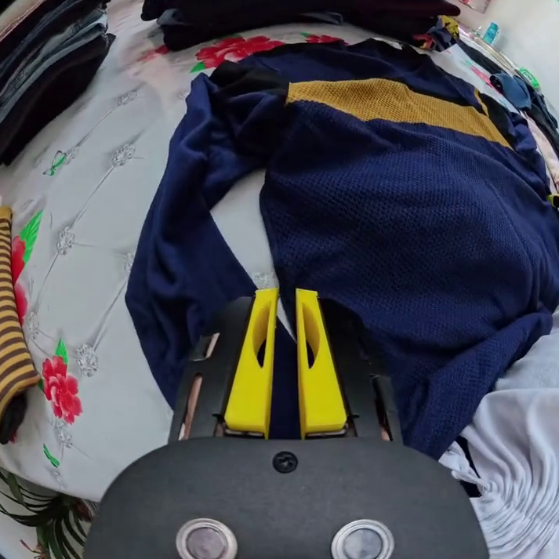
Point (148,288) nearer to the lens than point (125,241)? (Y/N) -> Y
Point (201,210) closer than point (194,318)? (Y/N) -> N
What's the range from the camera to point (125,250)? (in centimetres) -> ~19.5 cm
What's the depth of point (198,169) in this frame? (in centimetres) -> ~17.9 cm
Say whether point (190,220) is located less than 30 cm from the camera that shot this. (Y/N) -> Y
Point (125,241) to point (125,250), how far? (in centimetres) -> ~0.9 cm
